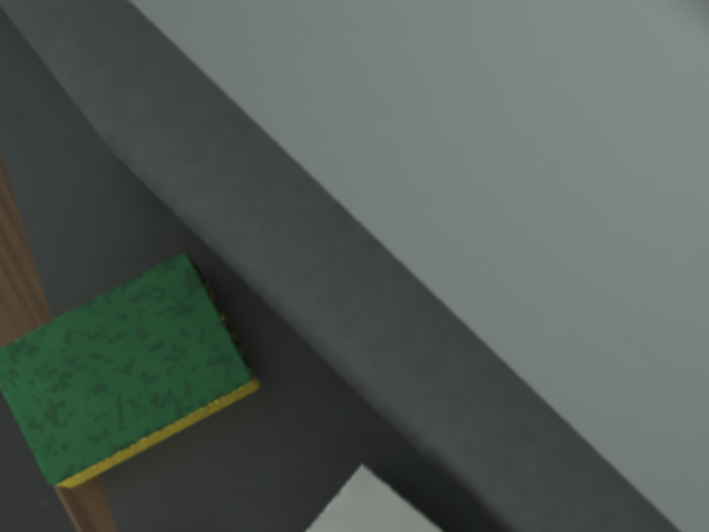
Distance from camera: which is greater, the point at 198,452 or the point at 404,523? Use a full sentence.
Of the point at 198,452 and the point at 404,523, the one farther from the camera is the point at 198,452.
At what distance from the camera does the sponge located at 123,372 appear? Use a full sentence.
The image puts the sponge located at 123,372 at a depth of 24.7 inches.
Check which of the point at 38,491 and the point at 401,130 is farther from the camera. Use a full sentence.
Of the point at 38,491 and the point at 401,130, the more distant from the viewpoint is the point at 38,491.
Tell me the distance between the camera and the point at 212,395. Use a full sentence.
Looking through the camera, the point at 212,395 is about 24.5 inches away.
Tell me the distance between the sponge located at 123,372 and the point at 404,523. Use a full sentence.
In the real scene, the sponge located at 123,372 and the point at 404,523 are separated by 5.6 inches, point to point.
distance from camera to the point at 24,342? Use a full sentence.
Measured from the camera, the point at 24,342 is 24.8 inches away.
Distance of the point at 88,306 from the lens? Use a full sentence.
The point at 88,306 appears at a camera distance of 24.9 inches.
